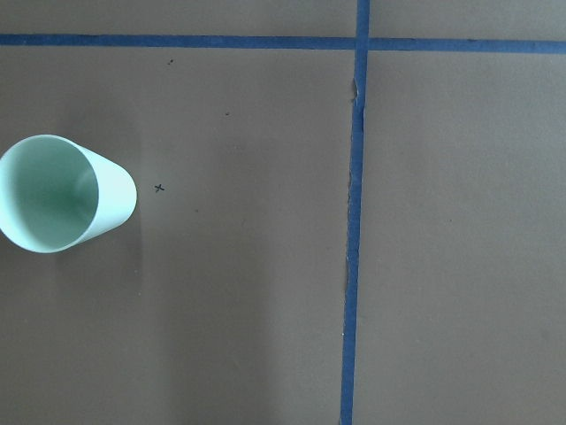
Operator: Where along the depth axis is the spot at pixel (501, 359), counting from the camera? (Unit: centimetres) Answer in a sentence.
Robot: It's about 33.4 cm away.
Operator: How far would I have to move to get from the spot at pixel (501, 359) to the spot at pixel (230, 384) in a straight line? (Unit: centimetres) Tell me briefly.
Robot: 22.6 cm
Operator: distance from camera to the spot at pixel (554, 131)? (Unit: centimetres) Answer in a sentence.
Robot: The camera is 32.8 cm from the spot at pixel (554, 131).
Operator: For this photo, is the spot at pixel (230, 384) or the spot at pixel (11, 233) closer to the camera? Answer in a sentence.
Robot: The spot at pixel (11, 233) is nearer the lens.
Operator: If I'm looking through this camera, how far away is the spot at pixel (349, 375)? (Unit: centimetres) Tell me briefly.
Robot: 34.1 cm or so.
Operator: How far back from the lens is the spot at pixel (305, 178)? (Unit: centimetres) Answer in a sentence.
Robot: I'd estimate 33.8 cm.
